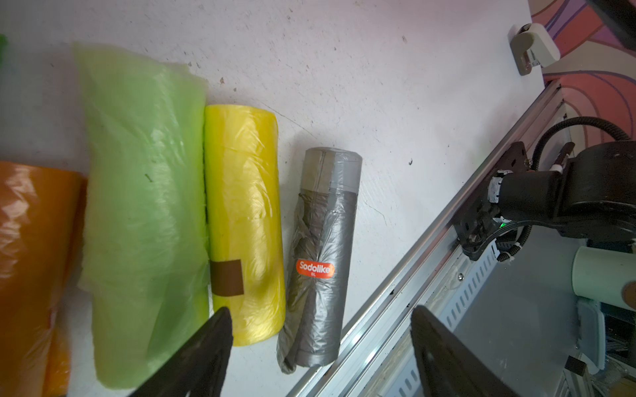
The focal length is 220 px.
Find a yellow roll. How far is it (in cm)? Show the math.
Position in the image: (241, 128)
Edges: (239, 105), (249, 344)
Span in pixels = √((249 - 239)² + (344 - 105)²) = 239 px
True span ≈ 12.7 cm
Distance = focal length × true span / span in pixels = 220 × 12.7 / 239 = 11.7 cm
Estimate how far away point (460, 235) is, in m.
0.283
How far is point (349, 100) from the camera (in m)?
0.206
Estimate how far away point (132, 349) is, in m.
0.099
